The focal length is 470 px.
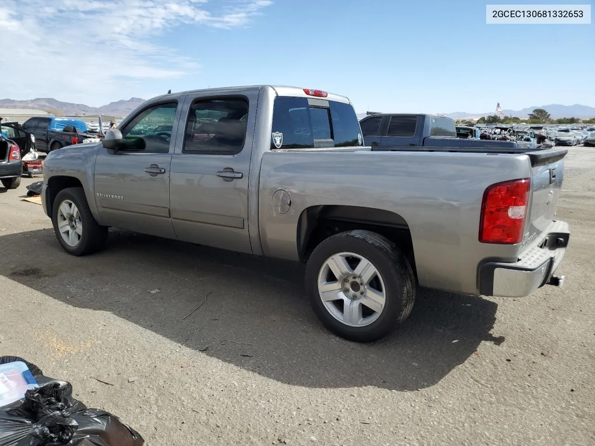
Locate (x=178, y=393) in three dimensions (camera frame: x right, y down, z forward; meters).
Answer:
(-0.73, 1.05, 2.91)

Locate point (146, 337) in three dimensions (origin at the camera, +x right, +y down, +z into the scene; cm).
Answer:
(-116, 88, 362)

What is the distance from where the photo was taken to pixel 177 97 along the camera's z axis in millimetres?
4699

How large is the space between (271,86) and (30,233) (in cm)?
462

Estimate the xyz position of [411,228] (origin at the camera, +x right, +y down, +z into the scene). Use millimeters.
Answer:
(785, 37, 3270)

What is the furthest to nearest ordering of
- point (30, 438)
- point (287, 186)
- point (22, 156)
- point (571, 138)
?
point (571, 138)
point (22, 156)
point (287, 186)
point (30, 438)

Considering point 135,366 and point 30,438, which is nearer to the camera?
point 30,438

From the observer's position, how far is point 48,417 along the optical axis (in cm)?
198

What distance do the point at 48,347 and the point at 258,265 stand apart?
7.91 ft

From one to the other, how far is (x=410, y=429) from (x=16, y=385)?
206 cm

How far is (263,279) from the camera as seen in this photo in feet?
16.2

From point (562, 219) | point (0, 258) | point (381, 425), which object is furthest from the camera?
point (562, 219)

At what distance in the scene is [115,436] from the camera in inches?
82.0

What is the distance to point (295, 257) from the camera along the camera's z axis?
3990mm

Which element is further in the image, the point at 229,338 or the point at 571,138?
the point at 571,138

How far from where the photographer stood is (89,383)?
9.84 feet

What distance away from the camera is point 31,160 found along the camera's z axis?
13.2m

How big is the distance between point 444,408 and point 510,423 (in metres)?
0.36

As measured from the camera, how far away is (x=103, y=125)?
1442 inches

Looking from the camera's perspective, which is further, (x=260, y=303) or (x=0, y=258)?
(x=0, y=258)

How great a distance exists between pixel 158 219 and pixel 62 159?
69.9 inches

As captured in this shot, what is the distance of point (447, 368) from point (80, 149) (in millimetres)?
4595

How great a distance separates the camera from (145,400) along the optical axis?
2.84 m
